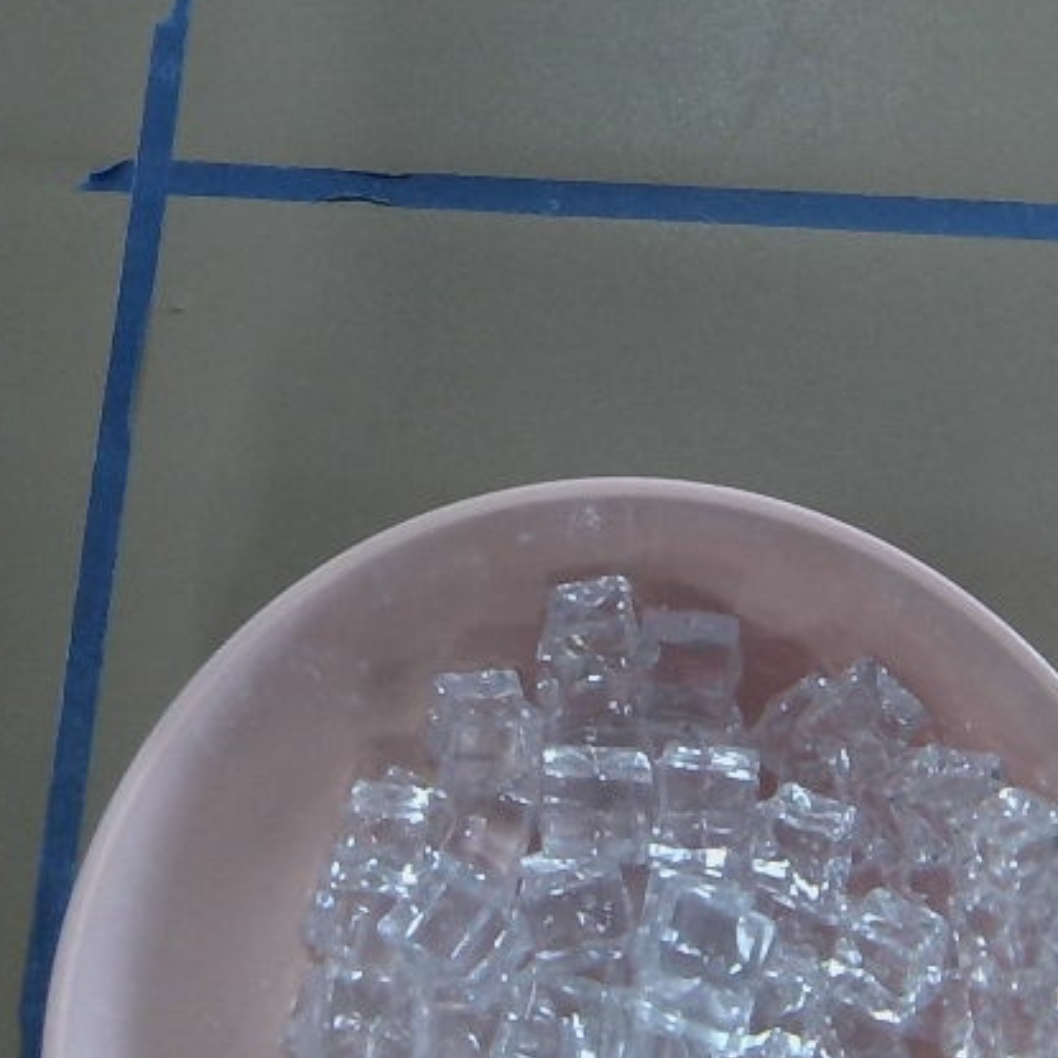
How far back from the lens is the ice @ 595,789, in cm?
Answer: Its depth is about 25.9 cm.
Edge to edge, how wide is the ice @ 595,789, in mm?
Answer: Probably around 23 mm.
